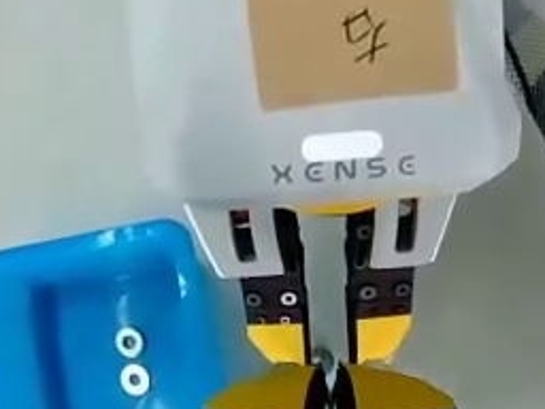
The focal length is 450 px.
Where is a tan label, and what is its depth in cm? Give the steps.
Position in the image: (348, 39)
Endpoints: (252, 50), (455, 29)
Span in pixels = sqrt((455 - 252)**2 + (50 - 29)**2) = 204 px
Physical span ~ 2.5 cm
Distance from the camera = focal length * physical span / span in pixels = 450 * 2.5 / 204 = 5.5 cm
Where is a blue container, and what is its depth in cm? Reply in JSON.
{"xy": [50, 305], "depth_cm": 20.5}
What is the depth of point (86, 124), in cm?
25.6
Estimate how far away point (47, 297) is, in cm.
20.6
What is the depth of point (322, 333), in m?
0.21
